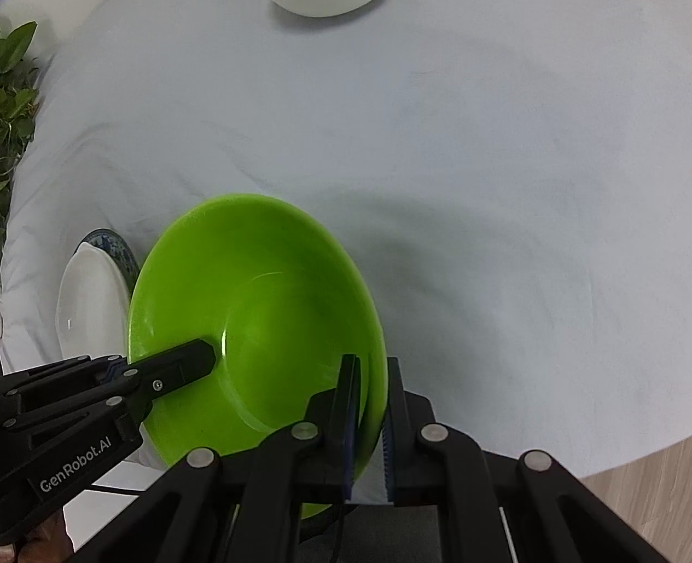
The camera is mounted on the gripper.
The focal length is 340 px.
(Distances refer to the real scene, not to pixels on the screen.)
(1) How much is the distance from point [484, 320] to point [180, 324]?
Solution: about 14.4 cm
(2) Depth of point [180, 324] from the viewer?
Solution: about 12.8 cm
(3) Length of the straight line joining point [188, 143] and point [390, 391]?
Solution: about 22.9 cm
(4) the depth at point [278, 349]?
Solution: about 13.6 cm
(5) Depth of point [188, 143] from the viewer?
Solution: about 21.8 cm
(6) Find the depth of point [439, 355].
Solution: about 16.7 cm
(7) Estimate the camera's range to point [484, 320].
Solution: about 16.1 cm
